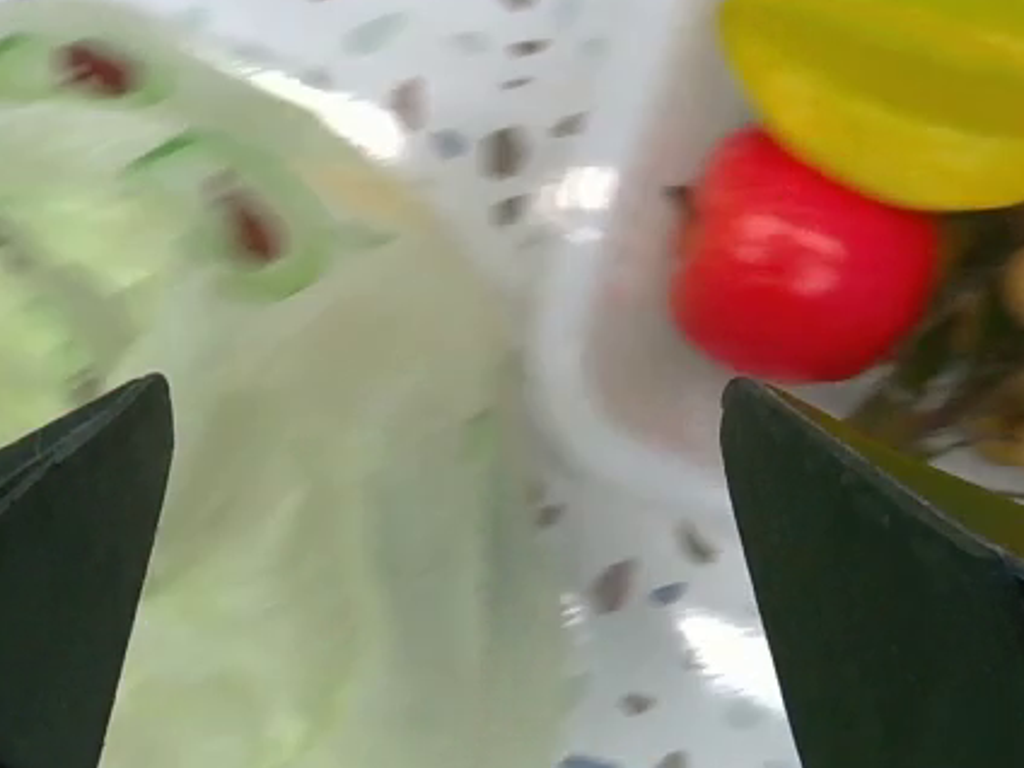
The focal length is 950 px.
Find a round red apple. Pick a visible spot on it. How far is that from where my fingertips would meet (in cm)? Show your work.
Where the fingertips would meet: pixel (445, 402), depth ≈ 14.9 cm
Round red apple: pixel (803, 278), depth ≈ 25.3 cm
Ahead = object depth - fingertip depth = 25.3 - 14.9 = 10.4 cm
Right of the fingertips ≈ 9.5 cm
Down from the fingertips ≈ -2.0 cm
Distance = √(ahead² + right² + down²) = √(10.4² + 9.5² + (-2.0)²) = 14.2 cm
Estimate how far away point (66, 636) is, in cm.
10.9
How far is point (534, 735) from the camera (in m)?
0.34
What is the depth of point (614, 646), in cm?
33.6
